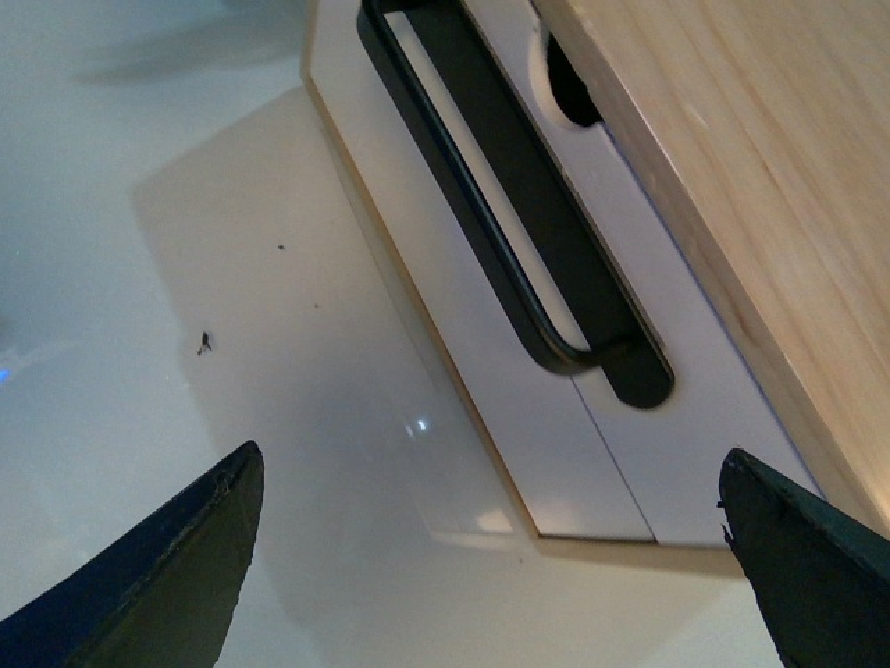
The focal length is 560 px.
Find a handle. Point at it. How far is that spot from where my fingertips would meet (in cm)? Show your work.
Where the fingertips would meet: at (488, 465), depth ≈ 10.0 cm
Handle: at (626, 351), depth ≈ 18.5 cm
Ahead = object depth - fingertip depth = 18.5 - 10.0 = 8.5 cm
Right of the fingertips ≈ 5.3 cm
Down from the fingertips ≈ -1.9 cm
Total distance = sqrt(ahead^2 + right^2 + down^2) = sqrt(8.5^2 + 5.3^2 + (-1.9)^2) = 10.2 cm
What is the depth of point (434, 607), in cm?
30.7
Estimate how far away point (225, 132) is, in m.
0.352
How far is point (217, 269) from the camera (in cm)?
32.4
